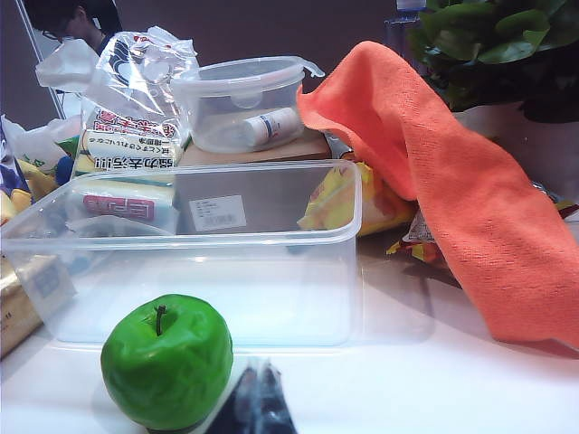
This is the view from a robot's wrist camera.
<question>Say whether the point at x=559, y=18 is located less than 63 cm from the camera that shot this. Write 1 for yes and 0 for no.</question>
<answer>1</answer>
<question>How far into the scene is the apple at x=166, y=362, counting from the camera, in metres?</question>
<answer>0.234 m</answer>
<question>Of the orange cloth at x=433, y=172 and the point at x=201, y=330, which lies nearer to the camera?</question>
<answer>the point at x=201, y=330</answer>
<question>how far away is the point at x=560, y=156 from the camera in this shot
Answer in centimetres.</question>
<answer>39.2 cm</answer>
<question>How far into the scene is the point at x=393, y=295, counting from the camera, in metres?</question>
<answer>0.358 m</answer>
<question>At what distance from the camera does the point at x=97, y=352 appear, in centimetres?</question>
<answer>33.7 cm</answer>
